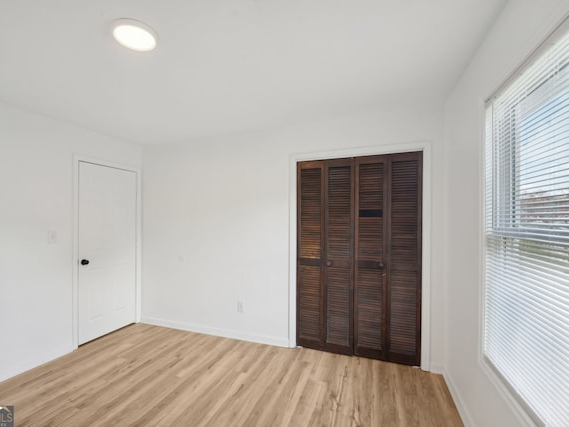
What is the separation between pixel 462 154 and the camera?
202 cm

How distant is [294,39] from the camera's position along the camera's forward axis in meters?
1.55

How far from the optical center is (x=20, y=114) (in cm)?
235

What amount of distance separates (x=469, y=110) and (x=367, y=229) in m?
1.24

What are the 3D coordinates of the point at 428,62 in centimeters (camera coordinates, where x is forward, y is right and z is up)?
(185, 95, 101)

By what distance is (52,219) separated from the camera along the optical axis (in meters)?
2.58

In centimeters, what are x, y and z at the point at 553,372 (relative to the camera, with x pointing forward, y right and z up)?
(104, 98, -58)

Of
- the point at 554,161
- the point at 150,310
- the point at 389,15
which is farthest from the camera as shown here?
the point at 150,310

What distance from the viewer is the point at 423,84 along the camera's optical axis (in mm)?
2150

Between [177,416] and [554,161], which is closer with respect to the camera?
[554,161]

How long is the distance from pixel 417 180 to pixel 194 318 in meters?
2.97

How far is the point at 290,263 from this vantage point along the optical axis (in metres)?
2.93

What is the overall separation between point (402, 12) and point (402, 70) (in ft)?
1.98

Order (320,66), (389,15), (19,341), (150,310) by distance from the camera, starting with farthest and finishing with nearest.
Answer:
(150,310) → (19,341) → (320,66) → (389,15)

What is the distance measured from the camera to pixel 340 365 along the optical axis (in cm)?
258

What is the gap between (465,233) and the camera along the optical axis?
196 centimetres

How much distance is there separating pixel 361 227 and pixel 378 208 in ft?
0.80

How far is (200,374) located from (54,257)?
1877 millimetres

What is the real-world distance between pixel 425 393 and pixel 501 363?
1.02 meters

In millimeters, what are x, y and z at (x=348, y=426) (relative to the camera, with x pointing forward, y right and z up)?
(1839, 424, -1434)

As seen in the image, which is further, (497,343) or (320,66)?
(320,66)

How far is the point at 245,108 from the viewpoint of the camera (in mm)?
2491
